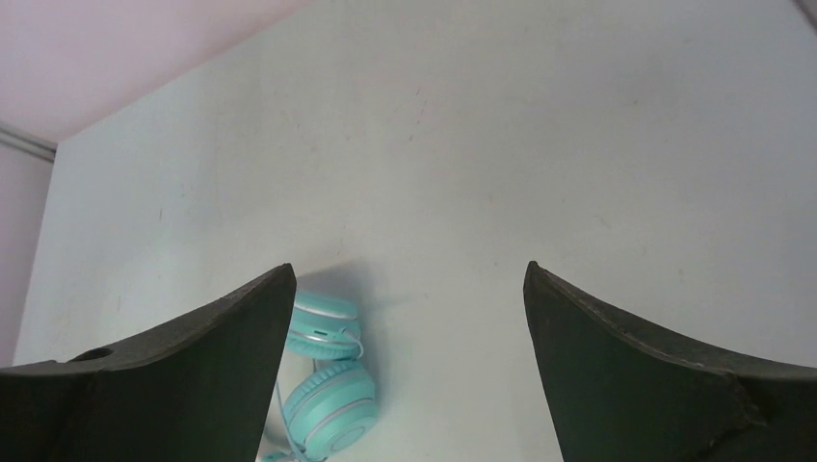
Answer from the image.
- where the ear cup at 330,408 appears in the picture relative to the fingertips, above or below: below
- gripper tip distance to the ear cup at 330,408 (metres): 0.244
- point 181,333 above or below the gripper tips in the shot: below
